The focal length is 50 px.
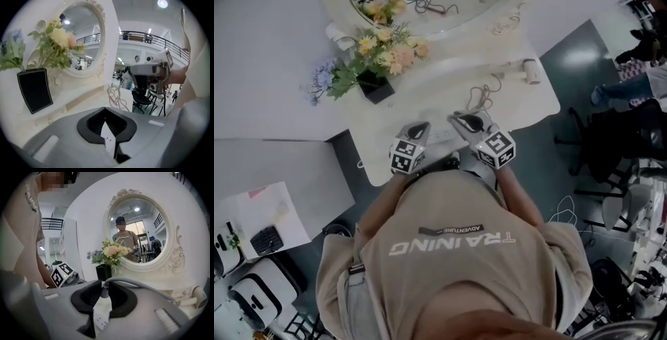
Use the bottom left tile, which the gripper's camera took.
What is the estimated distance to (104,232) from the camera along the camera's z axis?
42.9 cm

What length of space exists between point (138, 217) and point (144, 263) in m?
0.379

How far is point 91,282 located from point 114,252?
8.64 inches

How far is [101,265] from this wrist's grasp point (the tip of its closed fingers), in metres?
0.309

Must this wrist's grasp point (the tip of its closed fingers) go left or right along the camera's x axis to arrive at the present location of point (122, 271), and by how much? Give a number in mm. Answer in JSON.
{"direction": "right", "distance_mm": 149}

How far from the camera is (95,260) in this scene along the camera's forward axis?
438 mm

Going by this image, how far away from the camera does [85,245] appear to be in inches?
28.26

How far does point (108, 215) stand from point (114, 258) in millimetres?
395

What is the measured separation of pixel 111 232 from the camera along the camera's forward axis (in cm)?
41.5

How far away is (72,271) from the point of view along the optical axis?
18.8 centimetres

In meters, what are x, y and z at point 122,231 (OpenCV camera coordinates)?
(0.147, -0.213, 0.392)

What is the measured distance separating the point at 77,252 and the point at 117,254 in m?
0.892

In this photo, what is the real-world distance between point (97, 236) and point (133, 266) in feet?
1.562

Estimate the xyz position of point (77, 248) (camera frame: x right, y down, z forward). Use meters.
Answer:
(-0.558, -0.157, 0.918)

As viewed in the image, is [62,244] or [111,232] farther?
[62,244]

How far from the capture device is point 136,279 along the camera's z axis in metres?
0.315

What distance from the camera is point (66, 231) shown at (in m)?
0.747

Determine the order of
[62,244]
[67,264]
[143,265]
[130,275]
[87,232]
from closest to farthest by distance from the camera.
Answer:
[67,264] < [143,265] < [130,275] < [87,232] < [62,244]

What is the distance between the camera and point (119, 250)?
269mm

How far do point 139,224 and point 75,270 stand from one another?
114.4 centimetres

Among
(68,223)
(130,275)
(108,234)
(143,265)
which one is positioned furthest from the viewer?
(68,223)

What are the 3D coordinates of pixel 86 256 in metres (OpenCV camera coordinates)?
(-0.307, 0.012, 0.751)

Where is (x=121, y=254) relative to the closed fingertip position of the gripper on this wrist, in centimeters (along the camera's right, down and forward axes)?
(9.8, -6.2, 16.1)

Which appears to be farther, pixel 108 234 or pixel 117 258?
pixel 108 234

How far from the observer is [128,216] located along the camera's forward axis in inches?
13.94

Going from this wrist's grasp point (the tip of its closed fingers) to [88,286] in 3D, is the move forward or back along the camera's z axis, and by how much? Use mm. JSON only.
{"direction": "back", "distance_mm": 33}

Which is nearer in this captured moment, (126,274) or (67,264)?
(67,264)
